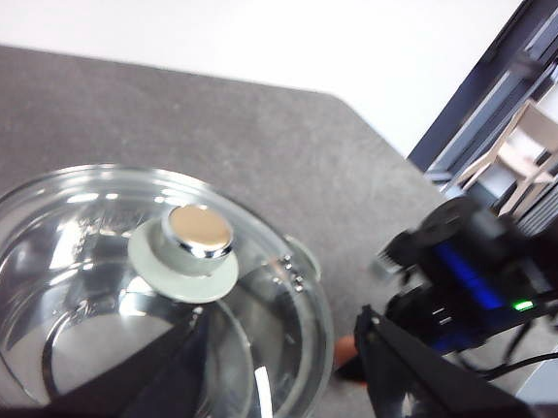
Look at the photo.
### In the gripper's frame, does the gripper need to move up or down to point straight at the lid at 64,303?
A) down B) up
A

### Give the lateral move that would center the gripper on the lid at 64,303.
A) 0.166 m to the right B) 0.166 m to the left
B

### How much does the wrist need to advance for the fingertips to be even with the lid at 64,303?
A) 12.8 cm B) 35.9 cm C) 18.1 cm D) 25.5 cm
C

